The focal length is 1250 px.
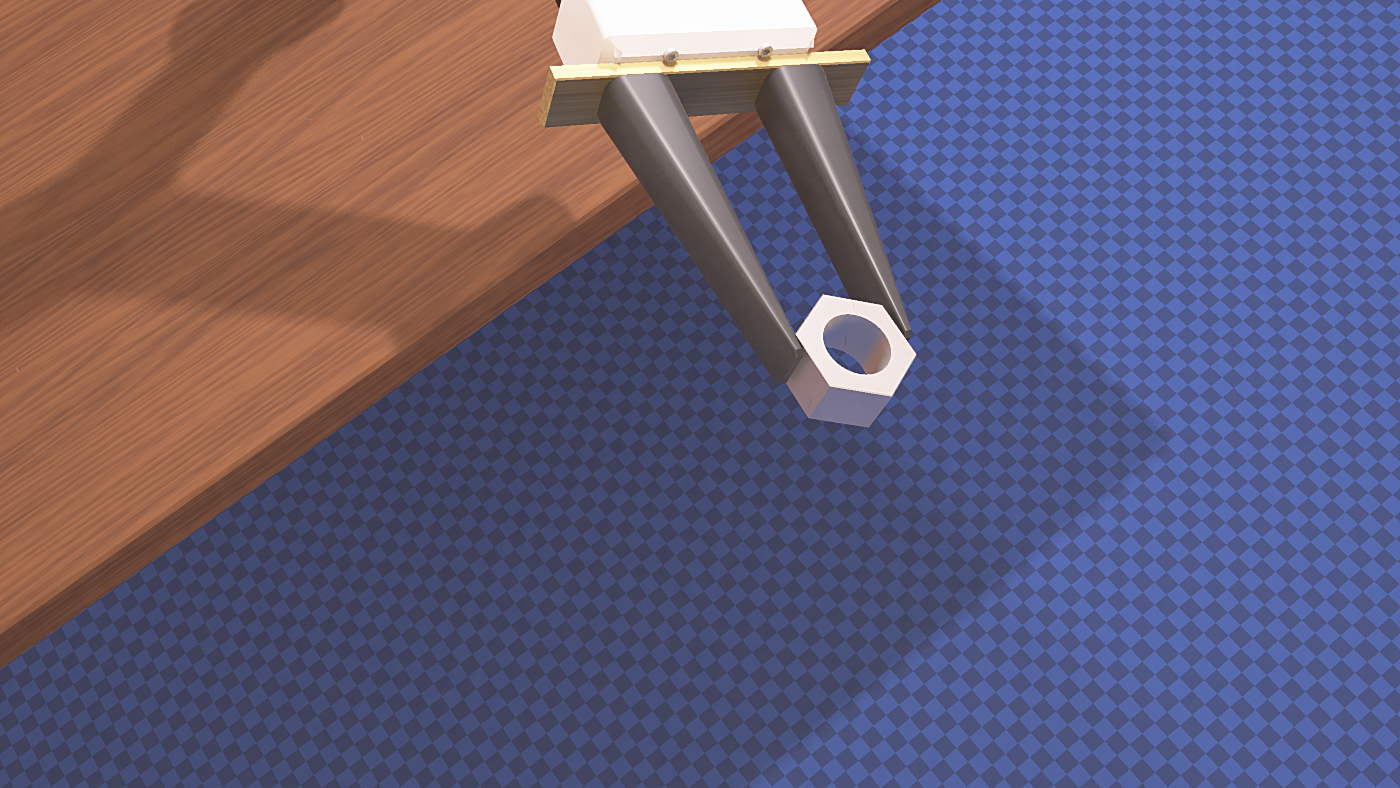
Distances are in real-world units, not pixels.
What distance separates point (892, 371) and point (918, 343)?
93.9 centimetres

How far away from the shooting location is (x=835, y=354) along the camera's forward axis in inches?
50.41

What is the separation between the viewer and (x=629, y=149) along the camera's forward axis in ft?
1.26

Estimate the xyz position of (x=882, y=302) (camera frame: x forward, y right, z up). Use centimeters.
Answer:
(37.0, 5.4, 2.7)

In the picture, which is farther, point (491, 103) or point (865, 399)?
point (491, 103)

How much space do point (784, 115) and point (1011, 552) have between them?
0.86 metres

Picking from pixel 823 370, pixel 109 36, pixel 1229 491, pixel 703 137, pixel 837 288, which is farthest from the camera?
pixel 837 288

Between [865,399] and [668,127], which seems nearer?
[865,399]

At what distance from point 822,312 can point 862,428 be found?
0.90 meters

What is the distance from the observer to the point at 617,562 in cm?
121.9

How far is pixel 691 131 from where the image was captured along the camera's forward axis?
14.94 inches

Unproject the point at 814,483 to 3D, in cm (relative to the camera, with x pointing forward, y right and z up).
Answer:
(122.9, 11.2, -8.8)

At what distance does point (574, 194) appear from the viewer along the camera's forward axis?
63.2 cm

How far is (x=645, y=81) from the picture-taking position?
0.39 metres

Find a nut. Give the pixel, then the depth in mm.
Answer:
(863,342), 368 mm

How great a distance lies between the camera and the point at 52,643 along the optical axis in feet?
4.10

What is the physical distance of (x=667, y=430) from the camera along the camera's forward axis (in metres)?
1.27

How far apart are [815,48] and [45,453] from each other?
1.419 ft
